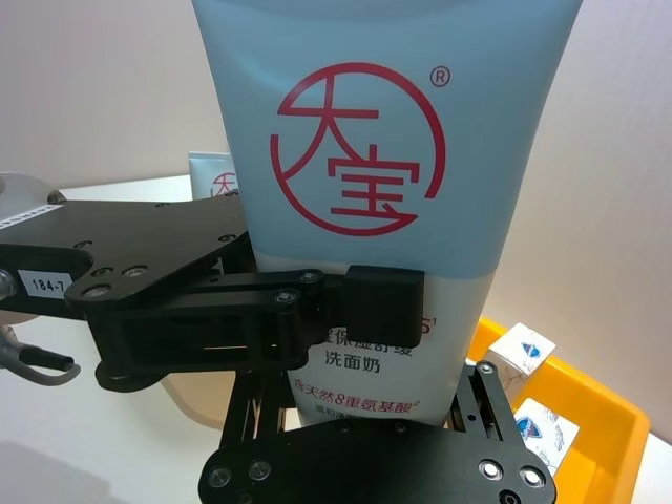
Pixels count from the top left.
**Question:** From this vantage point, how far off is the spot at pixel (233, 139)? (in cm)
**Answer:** ~9.2 centimetres

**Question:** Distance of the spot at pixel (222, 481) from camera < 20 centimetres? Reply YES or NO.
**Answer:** YES

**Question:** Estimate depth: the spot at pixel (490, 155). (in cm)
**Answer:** ~8.1 centimetres

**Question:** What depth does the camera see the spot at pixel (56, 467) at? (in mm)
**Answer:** ~289 millimetres

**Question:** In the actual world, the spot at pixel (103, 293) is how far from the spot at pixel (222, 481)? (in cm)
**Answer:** ~5.8 centimetres

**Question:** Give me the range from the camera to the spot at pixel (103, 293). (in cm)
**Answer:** ~9.2 centimetres

